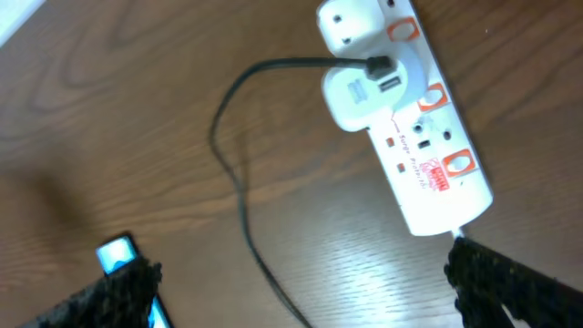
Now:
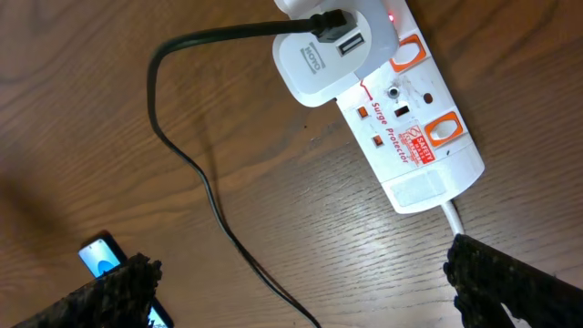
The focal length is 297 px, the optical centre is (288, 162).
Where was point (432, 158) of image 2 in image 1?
[447, 187]
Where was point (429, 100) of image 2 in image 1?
[448, 137]
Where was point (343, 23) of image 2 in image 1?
[389, 66]
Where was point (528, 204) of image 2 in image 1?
[531, 240]
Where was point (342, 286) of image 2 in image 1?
[351, 306]
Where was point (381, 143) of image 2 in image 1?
[404, 170]
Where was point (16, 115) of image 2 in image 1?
[73, 115]
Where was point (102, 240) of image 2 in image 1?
[123, 240]
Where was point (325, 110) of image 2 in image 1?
[356, 138]
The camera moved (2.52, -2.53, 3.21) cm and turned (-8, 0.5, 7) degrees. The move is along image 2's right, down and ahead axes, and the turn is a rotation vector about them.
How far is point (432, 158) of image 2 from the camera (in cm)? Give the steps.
In image 1: (447, 187)
Lens distortion: small
Corrected for the turn = (447, 187) rotated by (8, -0.5, -7) degrees = (443, 126)
Parallax in y = 126 - 158 = -32 px
Pixels from centre = 126 - 162 = -36 px
Depth = (focal length * move down - pixels from centre * move ahead) / parallax = (297 * (-2.53) - (-36) * 3.21) / (-32) = (-751.41 - (-115.56)) / (-32) = -635.85 / (-32) = 19.9 cm
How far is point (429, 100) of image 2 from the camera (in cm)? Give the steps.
In image 1: (448, 137)
Lens distortion: small
Corrected for the turn = (448, 137) rotated by (8, -0.5, -7) degrees = (442, 75)
Parallax in y = 75 - 100 = -25 px
Pixels from centre = 75 - 162 = -87 px
Depth = (focal length * move down - pixels from centre * move ahead) / parallax = (297 * (-2.53) - (-87) * 3.21) / (-25) = (-751.41 - (-279.27)) / (-25) = -472.14 / (-25) = 18.9 cm
